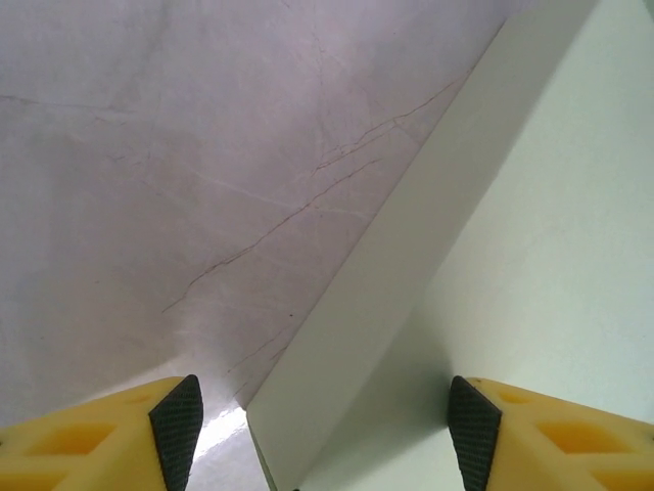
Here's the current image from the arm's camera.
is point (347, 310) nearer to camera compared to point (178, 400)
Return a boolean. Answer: False
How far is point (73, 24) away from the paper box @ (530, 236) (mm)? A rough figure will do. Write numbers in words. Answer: One hundred sixteen millimetres.
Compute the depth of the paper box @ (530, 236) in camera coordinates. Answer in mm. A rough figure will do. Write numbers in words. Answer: One hundred one millimetres.
